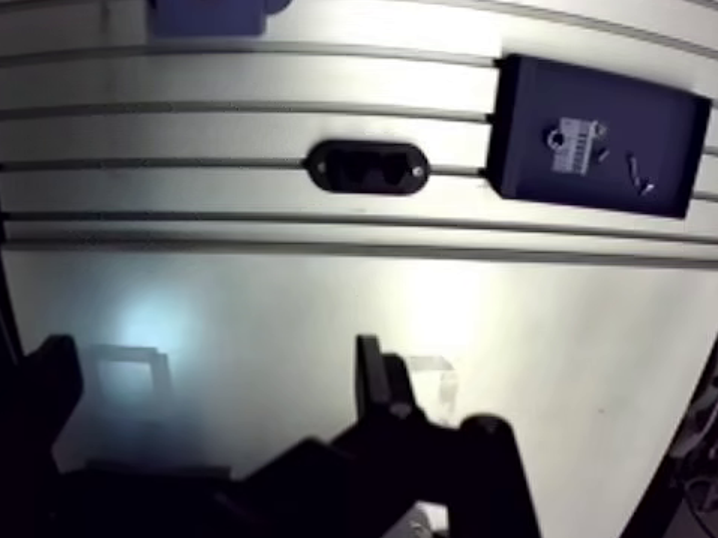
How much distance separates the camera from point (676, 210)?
0.516 m

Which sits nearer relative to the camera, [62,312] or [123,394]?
[62,312]

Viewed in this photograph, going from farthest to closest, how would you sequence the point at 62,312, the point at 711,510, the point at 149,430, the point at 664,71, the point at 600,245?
the point at 711,510 > the point at 149,430 > the point at 600,245 > the point at 62,312 > the point at 664,71

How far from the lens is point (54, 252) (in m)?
0.482

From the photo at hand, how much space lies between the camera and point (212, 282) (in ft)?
1.692

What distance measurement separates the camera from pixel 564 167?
0.500 metres

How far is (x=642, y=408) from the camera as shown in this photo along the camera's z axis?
2.092 ft

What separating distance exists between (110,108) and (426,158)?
0.279 metres

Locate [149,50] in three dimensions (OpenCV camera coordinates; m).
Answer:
(-0.173, -0.185, 0.433)

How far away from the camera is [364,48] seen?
45.4 cm

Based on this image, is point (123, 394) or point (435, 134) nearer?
point (435, 134)

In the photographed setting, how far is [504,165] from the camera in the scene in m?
0.473

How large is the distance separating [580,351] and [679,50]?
33.1 cm

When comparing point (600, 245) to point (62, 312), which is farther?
point (600, 245)

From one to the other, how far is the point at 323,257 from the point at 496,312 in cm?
18.2

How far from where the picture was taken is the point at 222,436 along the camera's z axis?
0.598 m

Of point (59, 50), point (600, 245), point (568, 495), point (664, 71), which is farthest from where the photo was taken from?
point (568, 495)

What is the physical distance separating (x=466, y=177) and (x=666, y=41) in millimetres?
247

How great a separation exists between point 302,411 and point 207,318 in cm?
14.6

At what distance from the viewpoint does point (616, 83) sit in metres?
0.471

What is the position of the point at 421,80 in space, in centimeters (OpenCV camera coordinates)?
(5.4, -15.8, 46.3)

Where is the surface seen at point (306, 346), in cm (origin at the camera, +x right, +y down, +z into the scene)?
(-5.1, 7.6, 55.7)

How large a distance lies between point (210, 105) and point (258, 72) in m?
0.051
